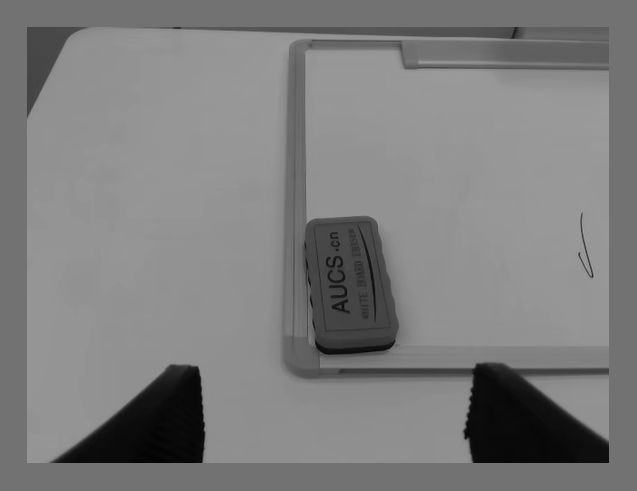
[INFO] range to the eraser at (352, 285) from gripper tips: 11.4 in
